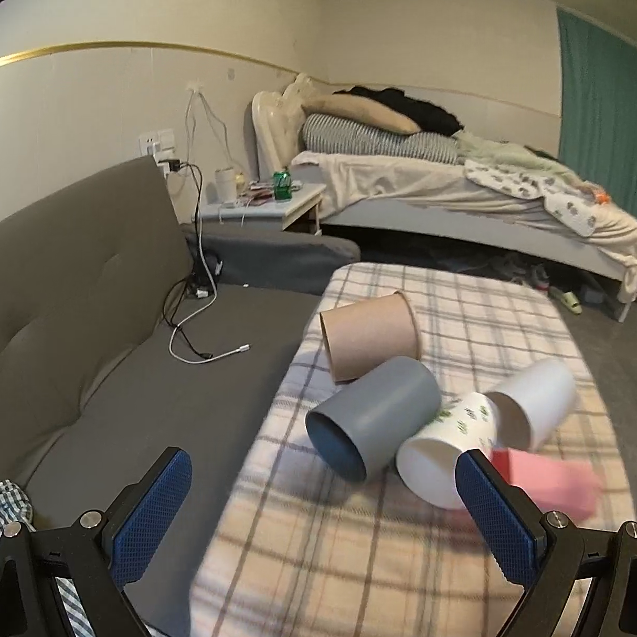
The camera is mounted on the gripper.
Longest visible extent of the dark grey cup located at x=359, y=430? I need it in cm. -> 11.6 cm.
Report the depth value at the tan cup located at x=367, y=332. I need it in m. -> 0.299 m.
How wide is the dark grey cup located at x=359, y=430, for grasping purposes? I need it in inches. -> 2.4 in.
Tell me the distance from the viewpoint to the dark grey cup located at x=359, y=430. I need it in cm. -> 21.9 cm.
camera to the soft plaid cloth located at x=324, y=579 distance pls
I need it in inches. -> 7.6 in.
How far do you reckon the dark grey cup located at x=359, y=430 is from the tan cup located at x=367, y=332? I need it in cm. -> 11.0 cm.
